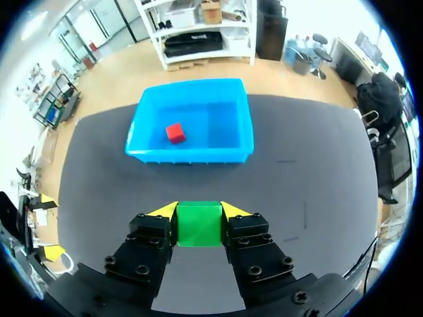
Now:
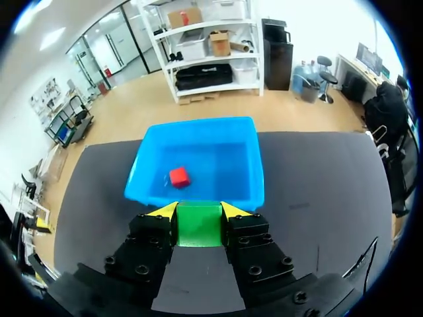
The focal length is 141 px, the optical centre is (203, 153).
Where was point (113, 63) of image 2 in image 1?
[98, 36]
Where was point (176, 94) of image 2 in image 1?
[164, 61]
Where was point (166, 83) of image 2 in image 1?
[154, 51]
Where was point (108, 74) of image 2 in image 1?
[93, 48]
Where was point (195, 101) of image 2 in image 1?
[185, 67]
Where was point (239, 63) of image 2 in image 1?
[230, 31]
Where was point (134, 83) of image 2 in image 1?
[121, 54]
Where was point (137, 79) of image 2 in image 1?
[124, 49]
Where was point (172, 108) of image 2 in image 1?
[161, 75]
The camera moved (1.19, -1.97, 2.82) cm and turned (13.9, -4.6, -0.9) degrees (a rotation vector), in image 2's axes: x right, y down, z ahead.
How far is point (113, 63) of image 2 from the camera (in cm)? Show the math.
Match in image 1: (98, 36)
Lens distortion: too large to triangulate
Depth ≈ 252.3 cm
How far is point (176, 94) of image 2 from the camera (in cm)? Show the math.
Match in image 1: (164, 61)
Lens distortion: too large to triangulate
Depth ≈ 166.9 cm
